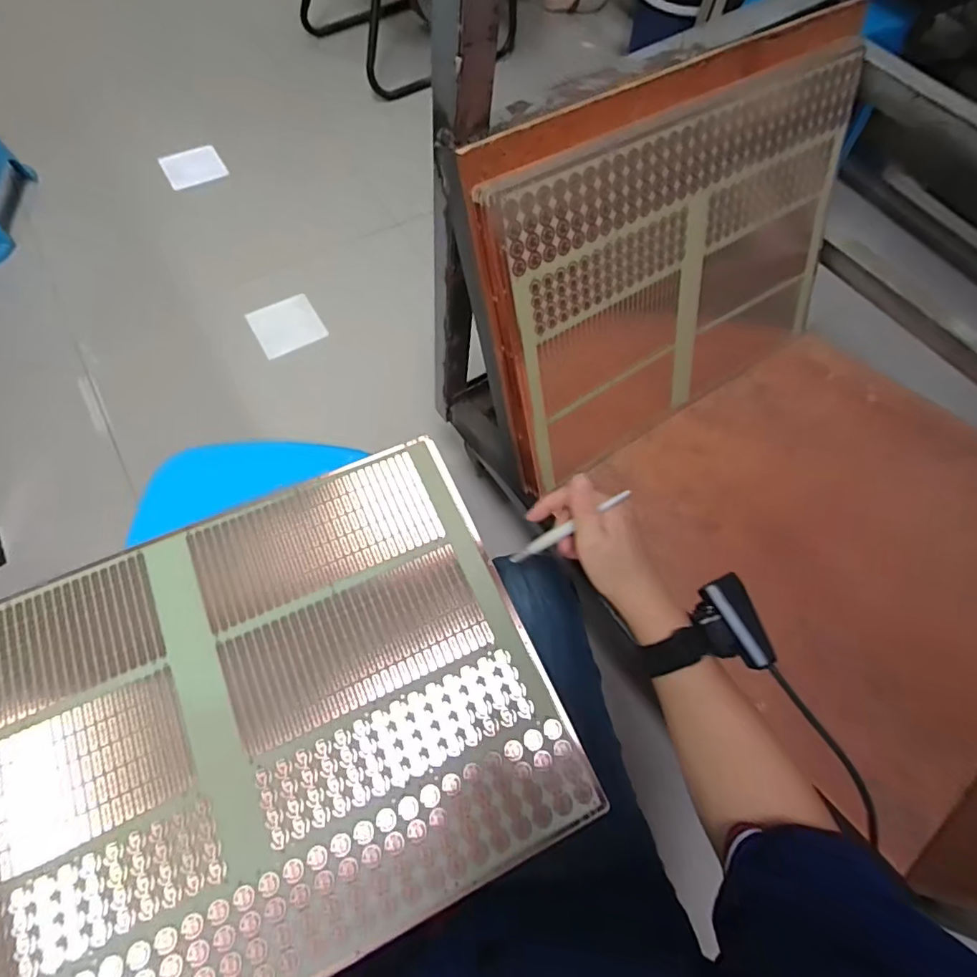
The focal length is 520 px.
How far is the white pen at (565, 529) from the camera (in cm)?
44.3
